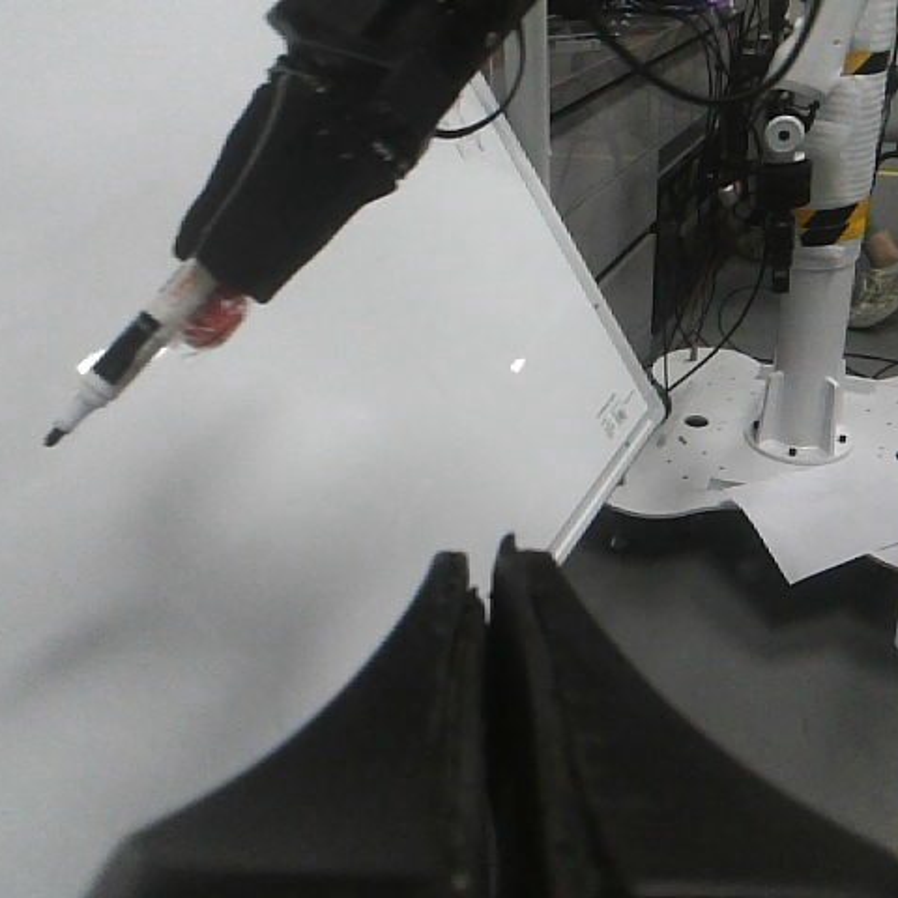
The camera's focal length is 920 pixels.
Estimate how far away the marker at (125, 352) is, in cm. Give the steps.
Actual size ~ 7.0 cm
Endpoints: (66, 408), (209, 274)
Size in the image = sqrt((209 - 66)**2 + (408 - 274)**2) = 196 px
Distance = focal length * actual size / size in the image = 920 * 7.0 / 196 = 32.9 cm
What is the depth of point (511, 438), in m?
0.700
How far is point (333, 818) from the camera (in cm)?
6.2
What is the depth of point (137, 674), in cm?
43.2
